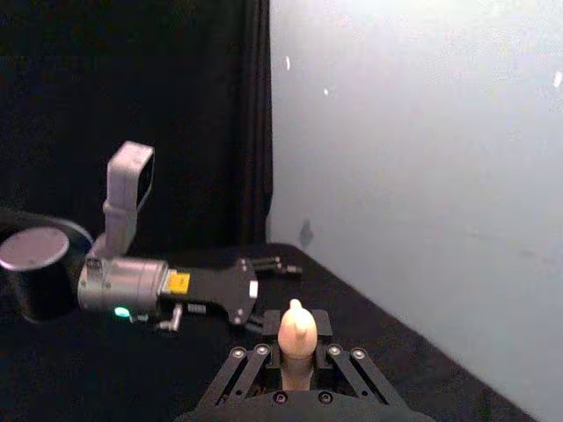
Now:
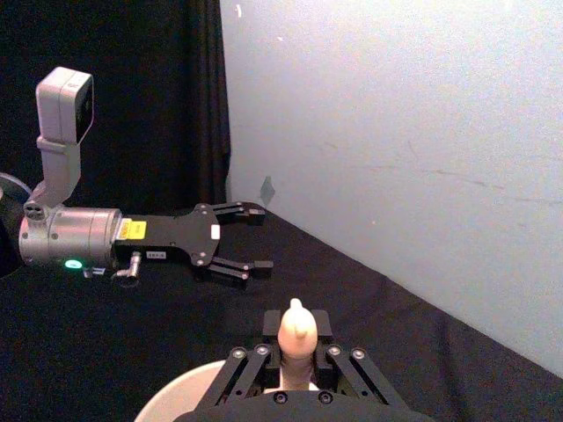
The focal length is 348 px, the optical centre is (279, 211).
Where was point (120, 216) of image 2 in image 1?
[167, 268]
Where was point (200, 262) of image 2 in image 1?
[237, 320]
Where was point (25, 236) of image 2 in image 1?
[83, 283]
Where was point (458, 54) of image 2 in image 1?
[503, 121]
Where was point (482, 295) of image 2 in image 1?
[531, 373]
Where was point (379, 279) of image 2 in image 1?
[417, 339]
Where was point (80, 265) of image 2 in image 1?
[127, 313]
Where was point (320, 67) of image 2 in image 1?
[363, 122]
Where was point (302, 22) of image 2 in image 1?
[347, 79]
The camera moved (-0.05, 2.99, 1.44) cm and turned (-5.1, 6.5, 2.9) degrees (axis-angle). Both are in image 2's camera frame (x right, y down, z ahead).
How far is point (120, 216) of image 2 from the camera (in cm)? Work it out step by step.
Match in image 1: (167, 268)
Lens distortion: small
Without the rotation = (167, 268) rotated by (5.1, -6.5, -2.9) degrees = (126, 245)
Parallax in y = 245 - 216 = 29 px
Pixels from centre = 245 - 211 = 34 px
Depth = (focal length · move down - pixels from centre · move ahead) / parallax = (348 · 2.99 - 34 · 1.44) / 29 = (1040.52 - 48.96) / 29 = 991.56 / 29 = 34.2 cm
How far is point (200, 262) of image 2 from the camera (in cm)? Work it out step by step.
Match in image 1: (237, 320)
Lens distortion: small
Without the rotation = (237, 320) rotated by (5.1, -6.5, -2.9) degrees = (203, 292)
Parallax in y = 292 - 262 = 30 px
Pixels from centre = 292 - 211 = 81 px
Depth = (focal length · move down - pixels from centre · move ahead) / parallax = (348 · 2.99 - 81 · 1.44) / 30 = (1040.52 - 116.64) / 30 = 923.88 / 30 = 30.8 cm
